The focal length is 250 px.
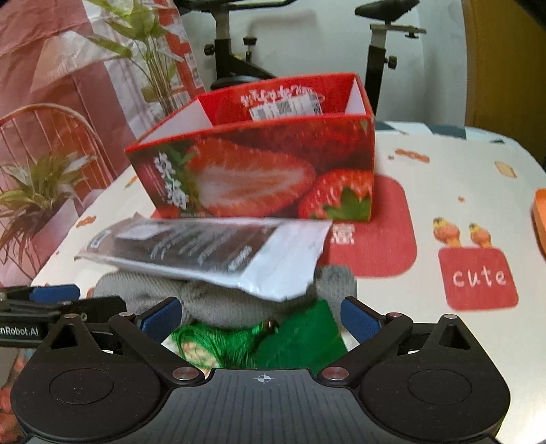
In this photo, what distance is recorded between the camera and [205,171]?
0.287 metres

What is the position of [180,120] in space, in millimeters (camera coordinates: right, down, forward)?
(-140, -208, 397)

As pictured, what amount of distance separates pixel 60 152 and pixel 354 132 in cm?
57.3

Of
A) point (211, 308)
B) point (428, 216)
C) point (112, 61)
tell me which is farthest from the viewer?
point (112, 61)

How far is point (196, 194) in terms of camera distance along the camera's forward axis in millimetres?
322

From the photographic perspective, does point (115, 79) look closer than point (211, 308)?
No

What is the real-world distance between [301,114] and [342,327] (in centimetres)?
36.5

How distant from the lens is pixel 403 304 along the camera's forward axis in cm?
19.7

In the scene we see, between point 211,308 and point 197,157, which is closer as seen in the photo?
point 211,308

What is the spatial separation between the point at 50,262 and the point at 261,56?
1.201 m

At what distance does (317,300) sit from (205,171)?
195mm

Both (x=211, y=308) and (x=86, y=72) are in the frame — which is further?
(x=86, y=72)

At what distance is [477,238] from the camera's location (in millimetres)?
214

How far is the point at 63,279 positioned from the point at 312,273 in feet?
1.379

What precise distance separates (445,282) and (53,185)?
0.681m

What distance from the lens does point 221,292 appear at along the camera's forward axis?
213mm

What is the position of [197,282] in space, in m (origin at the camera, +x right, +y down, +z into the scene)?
(-0.059, 0.040, 0.229)

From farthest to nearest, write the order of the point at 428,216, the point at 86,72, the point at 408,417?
the point at 86,72 → the point at 428,216 → the point at 408,417

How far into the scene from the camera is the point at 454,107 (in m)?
0.557

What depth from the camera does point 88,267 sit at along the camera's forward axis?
35.0 cm

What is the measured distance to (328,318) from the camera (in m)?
0.168

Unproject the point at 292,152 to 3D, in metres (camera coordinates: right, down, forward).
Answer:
(0.031, -0.085, 0.240)

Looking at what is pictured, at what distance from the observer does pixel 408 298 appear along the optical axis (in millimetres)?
200
